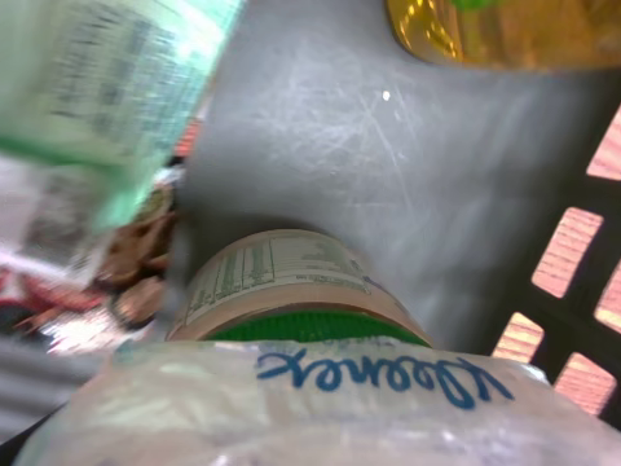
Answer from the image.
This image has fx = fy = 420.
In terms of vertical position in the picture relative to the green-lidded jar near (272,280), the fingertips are further down.
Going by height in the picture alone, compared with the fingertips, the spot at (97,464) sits lower.
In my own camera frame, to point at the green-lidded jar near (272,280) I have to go up.
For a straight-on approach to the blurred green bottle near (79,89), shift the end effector 3.5 cm to the left and 6.3 cm up.
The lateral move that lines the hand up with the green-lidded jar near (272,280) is 0.5 cm to the left.
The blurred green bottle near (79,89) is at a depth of 6.8 cm.
